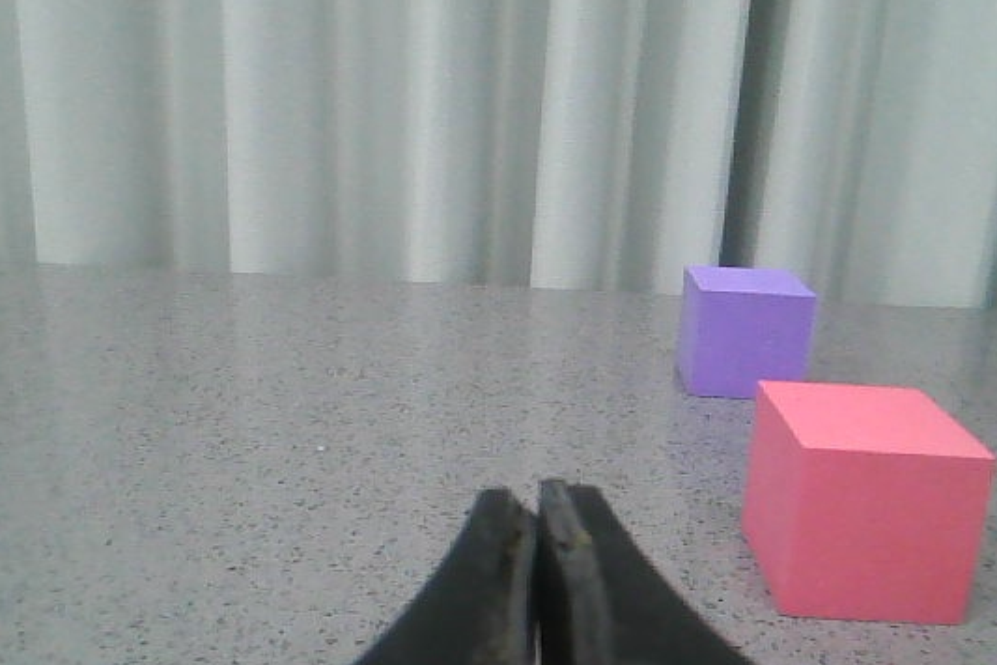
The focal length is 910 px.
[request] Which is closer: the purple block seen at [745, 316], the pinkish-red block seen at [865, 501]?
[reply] The pinkish-red block.
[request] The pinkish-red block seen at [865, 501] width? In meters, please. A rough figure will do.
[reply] 0.08 meters.
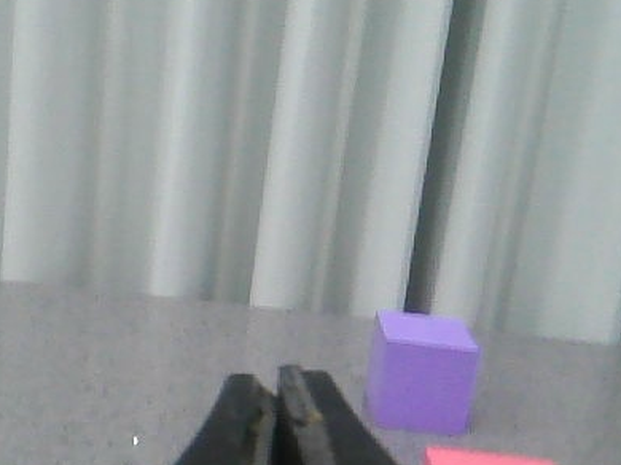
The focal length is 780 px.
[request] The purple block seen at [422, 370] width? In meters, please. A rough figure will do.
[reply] 0.07 meters.
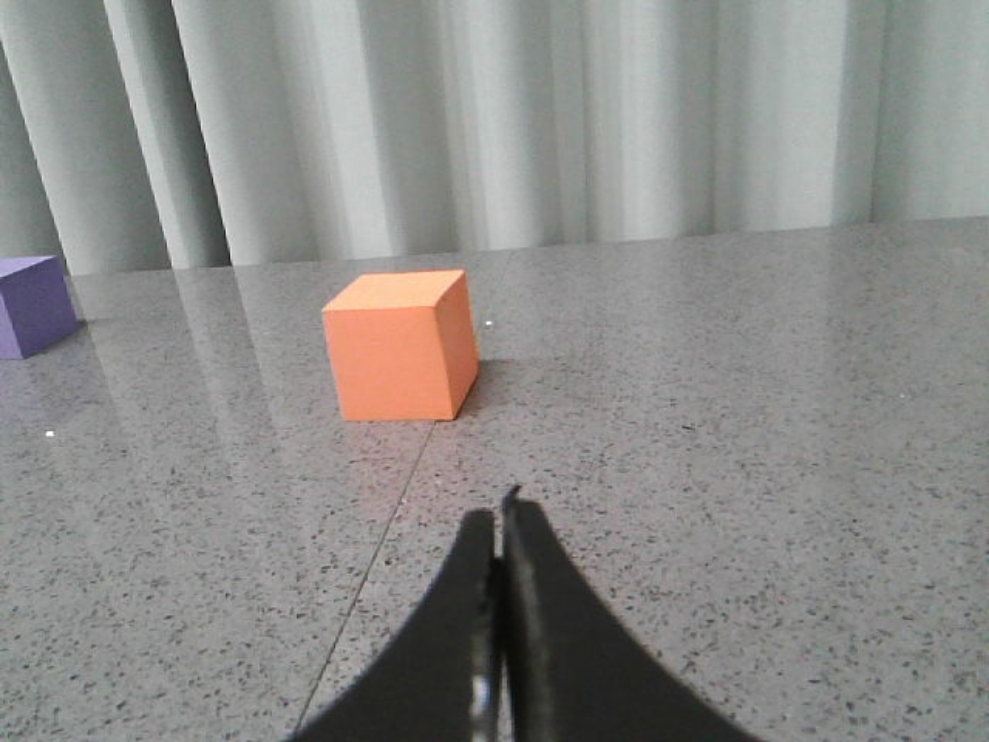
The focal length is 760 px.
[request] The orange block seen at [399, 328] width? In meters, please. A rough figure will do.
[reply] 0.08 meters.
